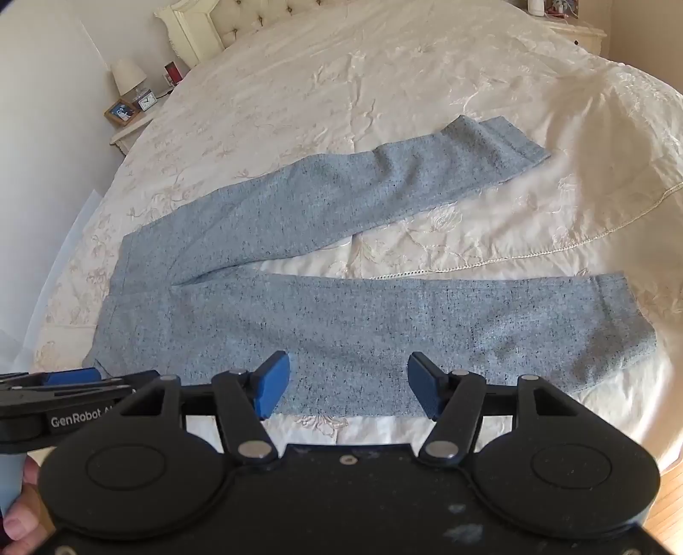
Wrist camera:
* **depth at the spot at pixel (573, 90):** 0.50 metres
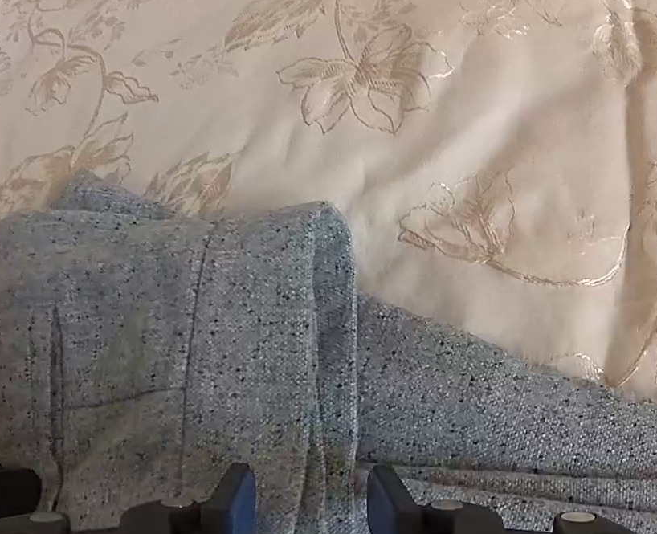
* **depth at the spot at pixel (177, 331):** 0.21 metres
